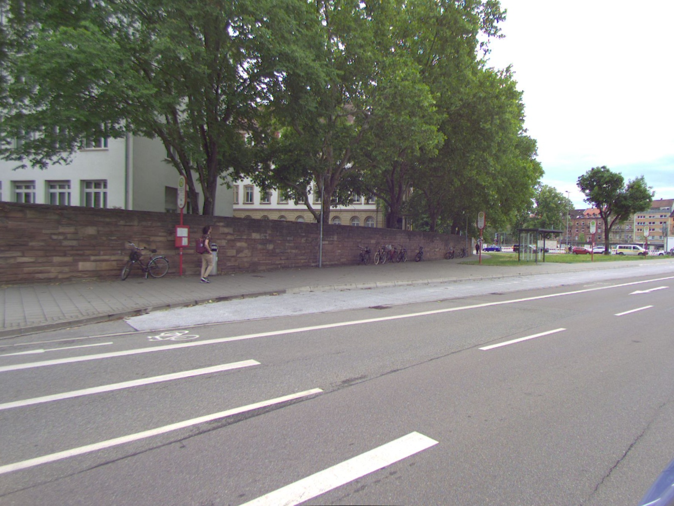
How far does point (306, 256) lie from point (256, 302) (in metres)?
9.53

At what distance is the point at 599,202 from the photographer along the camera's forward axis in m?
51.3

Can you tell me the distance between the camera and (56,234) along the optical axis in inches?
506

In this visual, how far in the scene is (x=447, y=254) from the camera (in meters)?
38.4

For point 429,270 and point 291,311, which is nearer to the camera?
point 291,311

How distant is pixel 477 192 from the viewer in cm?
2790

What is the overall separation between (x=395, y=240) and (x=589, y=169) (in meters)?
36.6

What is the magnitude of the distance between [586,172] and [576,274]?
33.7 metres

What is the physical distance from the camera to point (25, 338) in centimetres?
718

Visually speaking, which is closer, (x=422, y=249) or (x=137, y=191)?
(x=137, y=191)

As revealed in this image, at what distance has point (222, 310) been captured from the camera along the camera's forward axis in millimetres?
10145

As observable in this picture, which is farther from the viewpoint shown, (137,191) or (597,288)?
(137,191)

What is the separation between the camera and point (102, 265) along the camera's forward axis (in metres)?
13.9

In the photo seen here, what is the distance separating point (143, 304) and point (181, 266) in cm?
610

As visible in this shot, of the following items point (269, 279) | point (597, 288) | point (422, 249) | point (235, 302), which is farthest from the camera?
point (422, 249)

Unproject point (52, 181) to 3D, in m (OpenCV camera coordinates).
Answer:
(-15.50, -3.76, 23.43)

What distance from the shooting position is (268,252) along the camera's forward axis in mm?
18887

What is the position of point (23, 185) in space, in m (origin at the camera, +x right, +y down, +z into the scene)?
(-17.48, -3.61, 24.02)

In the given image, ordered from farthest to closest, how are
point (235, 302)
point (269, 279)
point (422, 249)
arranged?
point (422, 249)
point (269, 279)
point (235, 302)

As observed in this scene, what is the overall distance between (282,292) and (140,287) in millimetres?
4065

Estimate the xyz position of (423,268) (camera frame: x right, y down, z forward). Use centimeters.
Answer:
(468, 81, 2236)

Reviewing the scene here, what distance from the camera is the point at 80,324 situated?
815cm

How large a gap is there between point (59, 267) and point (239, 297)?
5724mm
